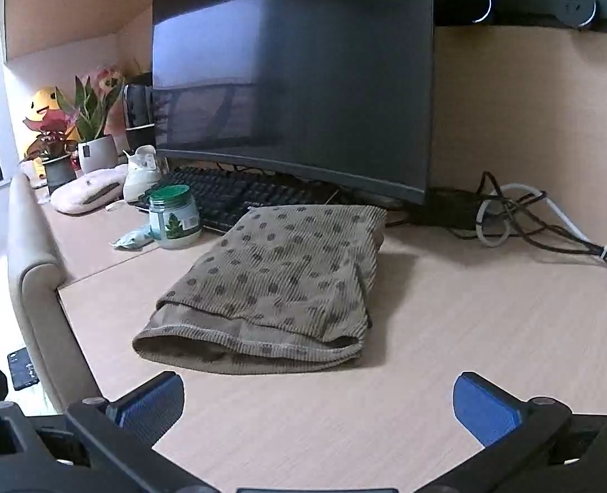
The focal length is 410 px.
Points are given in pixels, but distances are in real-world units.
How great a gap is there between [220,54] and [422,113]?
1.349 ft

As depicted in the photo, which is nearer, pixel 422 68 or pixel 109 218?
pixel 422 68

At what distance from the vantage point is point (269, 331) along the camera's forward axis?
13.96 inches

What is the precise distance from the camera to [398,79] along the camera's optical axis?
0.407 metres

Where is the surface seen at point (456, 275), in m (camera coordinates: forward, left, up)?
(0.457, -0.177, -0.032)

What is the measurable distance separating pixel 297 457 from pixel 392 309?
196 millimetres

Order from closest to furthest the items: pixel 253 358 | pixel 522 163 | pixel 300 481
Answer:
pixel 300 481 → pixel 253 358 → pixel 522 163

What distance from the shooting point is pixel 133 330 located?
1.383 ft

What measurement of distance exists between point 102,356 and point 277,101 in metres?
0.405

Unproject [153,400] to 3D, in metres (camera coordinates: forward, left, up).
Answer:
(0.105, 0.043, -0.042)

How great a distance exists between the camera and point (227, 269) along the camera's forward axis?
1.334 feet

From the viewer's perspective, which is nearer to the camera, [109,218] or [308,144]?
[308,144]

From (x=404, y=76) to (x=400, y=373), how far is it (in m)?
0.295

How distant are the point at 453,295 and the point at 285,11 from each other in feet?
1.406

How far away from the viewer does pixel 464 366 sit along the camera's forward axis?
0.321 meters

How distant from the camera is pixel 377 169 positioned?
0.463 metres

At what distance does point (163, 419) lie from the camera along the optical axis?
0.358 feet

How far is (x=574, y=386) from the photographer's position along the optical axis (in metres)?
0.272

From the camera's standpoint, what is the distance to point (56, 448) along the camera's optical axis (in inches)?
2.89

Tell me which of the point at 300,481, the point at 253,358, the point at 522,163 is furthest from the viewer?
the point at 522,163

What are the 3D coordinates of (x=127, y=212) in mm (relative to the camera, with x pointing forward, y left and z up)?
(835, 378, 78)

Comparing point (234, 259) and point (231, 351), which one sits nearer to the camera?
point (231, 351)

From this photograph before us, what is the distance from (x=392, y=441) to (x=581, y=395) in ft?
0.534
